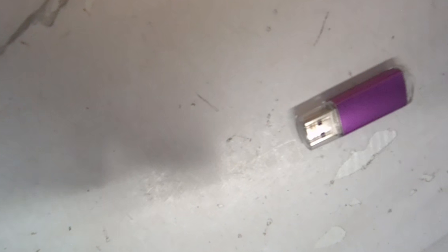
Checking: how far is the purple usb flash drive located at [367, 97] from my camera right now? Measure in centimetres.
about 11.5 centimetres

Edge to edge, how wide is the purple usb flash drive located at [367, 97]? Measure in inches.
about 0.8 inches

